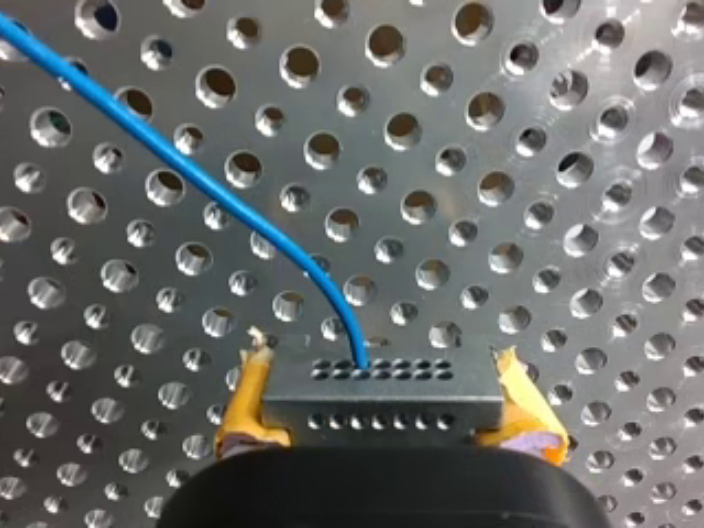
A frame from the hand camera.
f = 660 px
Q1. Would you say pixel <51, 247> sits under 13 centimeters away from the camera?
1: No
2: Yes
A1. 1

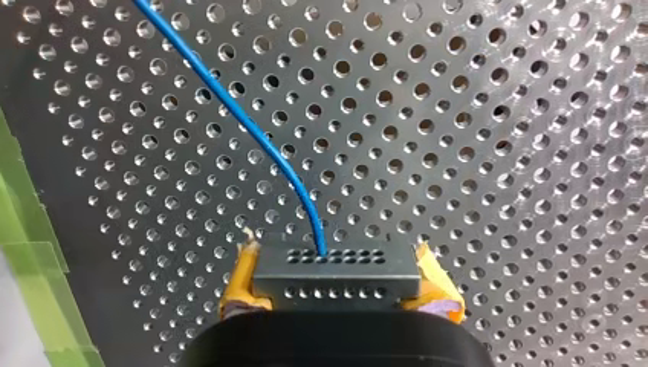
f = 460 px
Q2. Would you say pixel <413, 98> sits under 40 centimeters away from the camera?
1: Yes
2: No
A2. 1

